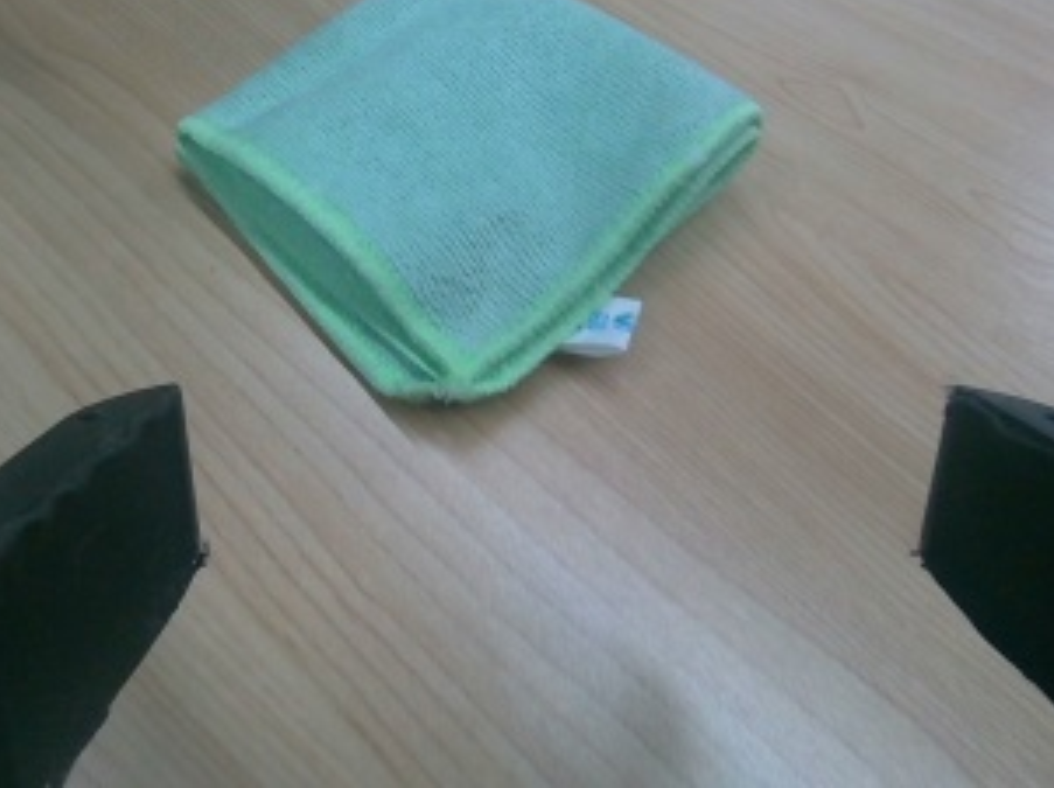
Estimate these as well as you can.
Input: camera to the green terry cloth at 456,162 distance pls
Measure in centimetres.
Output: ~19.8 cm
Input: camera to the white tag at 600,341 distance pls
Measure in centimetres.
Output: ~18.8 cm
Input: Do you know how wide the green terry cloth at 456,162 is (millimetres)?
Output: ~122 mm
